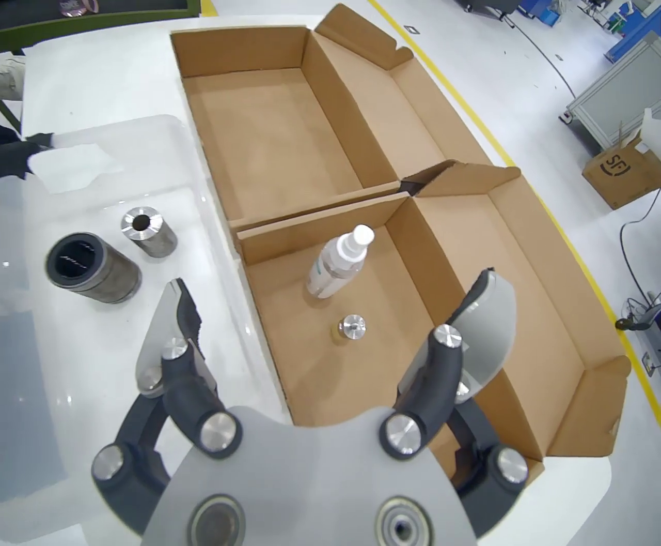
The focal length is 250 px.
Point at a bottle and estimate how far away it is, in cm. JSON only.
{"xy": [338, 260], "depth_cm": 20.4}
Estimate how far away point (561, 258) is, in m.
0.353
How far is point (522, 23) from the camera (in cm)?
264.2
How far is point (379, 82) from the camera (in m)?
0.429
